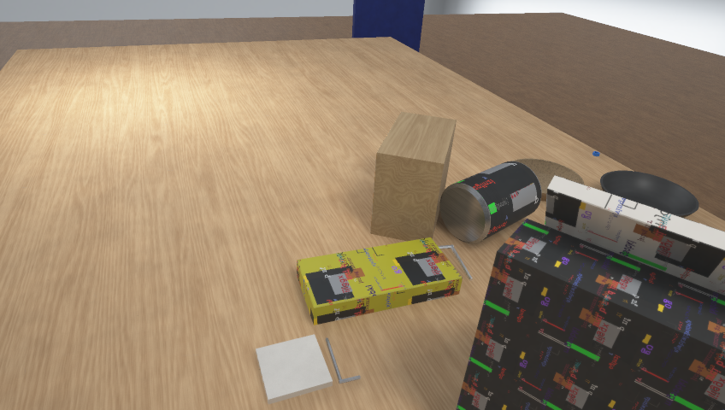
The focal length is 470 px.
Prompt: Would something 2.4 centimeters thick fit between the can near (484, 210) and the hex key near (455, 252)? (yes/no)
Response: no

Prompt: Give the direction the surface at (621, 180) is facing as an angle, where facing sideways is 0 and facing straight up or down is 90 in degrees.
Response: 39

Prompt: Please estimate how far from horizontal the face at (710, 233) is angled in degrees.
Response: 32

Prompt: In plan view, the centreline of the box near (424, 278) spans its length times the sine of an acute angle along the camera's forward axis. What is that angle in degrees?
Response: 19

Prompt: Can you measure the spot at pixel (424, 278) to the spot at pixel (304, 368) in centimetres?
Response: 14.8

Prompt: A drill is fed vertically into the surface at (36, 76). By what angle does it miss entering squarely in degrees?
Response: 0

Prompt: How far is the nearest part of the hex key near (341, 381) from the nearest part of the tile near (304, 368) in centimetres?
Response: 0.6

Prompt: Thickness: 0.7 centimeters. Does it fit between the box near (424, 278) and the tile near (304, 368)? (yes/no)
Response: yes

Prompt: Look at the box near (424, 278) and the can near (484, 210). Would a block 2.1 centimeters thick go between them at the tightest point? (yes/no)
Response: yes

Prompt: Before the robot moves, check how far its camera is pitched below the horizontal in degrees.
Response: 32

